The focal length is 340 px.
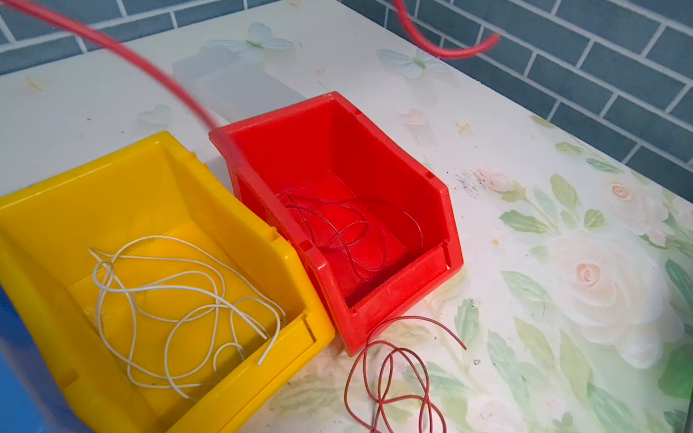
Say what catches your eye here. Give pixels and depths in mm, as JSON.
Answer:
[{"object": "yellow bin", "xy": [243, 231], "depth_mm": 229}, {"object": "table", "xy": [565, 196], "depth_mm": 372}, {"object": "red bin", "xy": [437, 216], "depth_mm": 259}]

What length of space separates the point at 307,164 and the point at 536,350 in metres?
0.250

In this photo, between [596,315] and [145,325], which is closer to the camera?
[145,325]

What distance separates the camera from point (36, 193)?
0.223m

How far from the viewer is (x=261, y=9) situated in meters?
0.576

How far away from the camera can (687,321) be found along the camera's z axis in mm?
282

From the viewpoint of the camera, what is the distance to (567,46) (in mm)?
455

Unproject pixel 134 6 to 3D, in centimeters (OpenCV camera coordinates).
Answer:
(-27.0, -25.2, 50.2)

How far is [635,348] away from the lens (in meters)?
0.262

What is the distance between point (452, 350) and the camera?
0.252m

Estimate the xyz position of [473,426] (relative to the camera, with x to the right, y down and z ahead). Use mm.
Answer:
(88, 136, 219)

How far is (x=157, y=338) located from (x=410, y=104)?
372 millimetres

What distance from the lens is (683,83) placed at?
0.385 m

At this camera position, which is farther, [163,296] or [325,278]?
[163,296]

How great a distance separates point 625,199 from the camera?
0.378 m

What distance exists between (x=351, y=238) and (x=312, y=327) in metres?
0.107

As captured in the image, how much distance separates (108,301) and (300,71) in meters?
0.340

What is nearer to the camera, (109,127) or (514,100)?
(109,127)
